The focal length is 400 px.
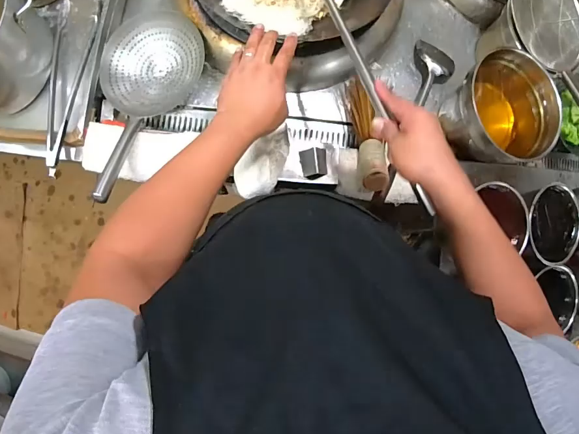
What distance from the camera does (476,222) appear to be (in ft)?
1.43

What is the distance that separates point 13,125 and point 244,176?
54.4cm

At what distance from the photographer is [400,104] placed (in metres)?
0.50

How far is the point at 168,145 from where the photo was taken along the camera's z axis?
0.75 m

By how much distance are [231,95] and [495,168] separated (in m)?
0.65

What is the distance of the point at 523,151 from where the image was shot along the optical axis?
2.692 ft

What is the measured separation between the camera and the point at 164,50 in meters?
0.81

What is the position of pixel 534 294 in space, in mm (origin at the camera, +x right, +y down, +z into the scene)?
(295, 108, 421)

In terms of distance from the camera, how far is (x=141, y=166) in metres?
0.74

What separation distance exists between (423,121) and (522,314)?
272 millimetres

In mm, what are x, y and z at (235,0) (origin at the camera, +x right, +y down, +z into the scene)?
(-104, -406, 675)

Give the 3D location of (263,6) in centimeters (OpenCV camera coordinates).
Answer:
(-5.0, -39.7, 68.7)

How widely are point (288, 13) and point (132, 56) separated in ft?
1.21

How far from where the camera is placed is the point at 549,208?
2.436ft

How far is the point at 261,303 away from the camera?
0.28 metres

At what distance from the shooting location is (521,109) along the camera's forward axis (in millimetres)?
812
